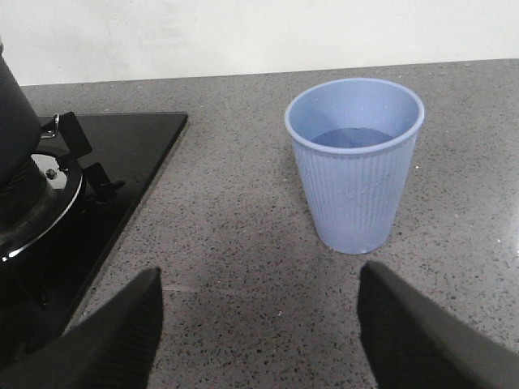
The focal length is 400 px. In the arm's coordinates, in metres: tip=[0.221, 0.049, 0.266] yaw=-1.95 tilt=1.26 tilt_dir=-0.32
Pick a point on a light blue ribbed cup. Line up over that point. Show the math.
Light blue ribbed cup: at (353, 180)
Spot straight below the gripper: below the image
Error right in the image ≈ 0.046 m
Error up in the image ≈ 0.109 m
Image right, in the arm's axes = (cos(yaw), sin(yaw)) = (cos(-1.95), sin(-1.95)) = (-0.370, -0.929)
Image up, in the arm's axes = (-sin(yaw), cos(yaw)) = (0.929, -0.370)
Move = error right × image right + error up × image up = 0.046 × (-0.370, -0.929) + 0.109 × (0.929, -0.370) = (0.084, -0.083) m
Goal = tip + move = (0.221, 0.049) + (0.084, -0.083) = (0.305, -0.034) m
Length of the move = √(0.084² + (-0.083)²) = 0.118 m
Lined up already (within 0.02 m)? 0.118 ≥ 0.02, so no
